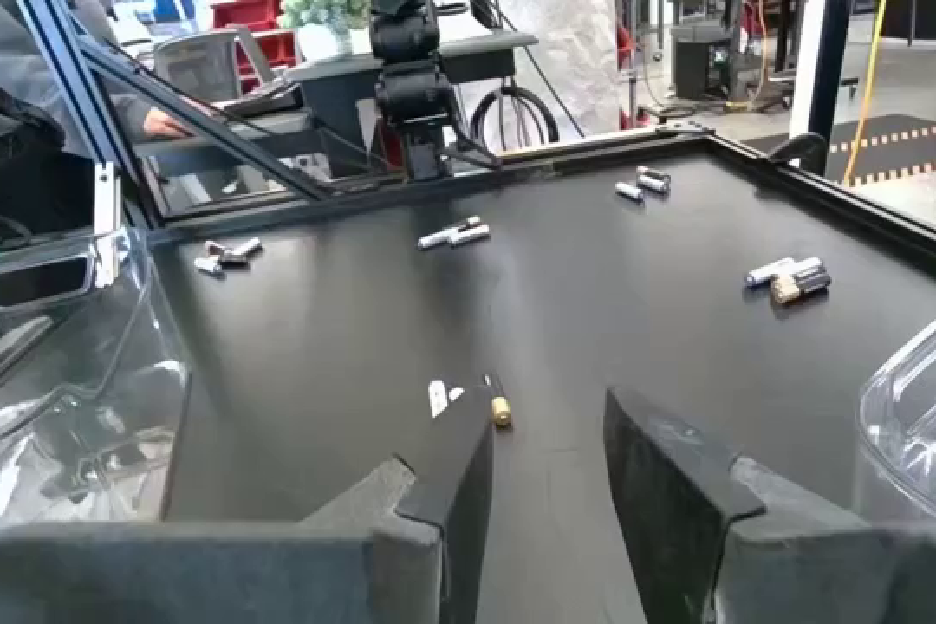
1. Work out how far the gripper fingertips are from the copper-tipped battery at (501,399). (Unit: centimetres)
Approx. 22.6cm
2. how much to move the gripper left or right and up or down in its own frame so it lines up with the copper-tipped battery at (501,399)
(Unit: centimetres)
Left 0.3cm and down 10.6cm
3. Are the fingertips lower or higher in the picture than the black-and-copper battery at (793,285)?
Lower
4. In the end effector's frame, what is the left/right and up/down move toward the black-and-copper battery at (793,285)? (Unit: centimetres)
Right 20.6cm and down 6.1cm
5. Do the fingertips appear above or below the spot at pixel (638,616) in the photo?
Above
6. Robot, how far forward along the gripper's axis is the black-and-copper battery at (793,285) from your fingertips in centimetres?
Approx. 28.5cm
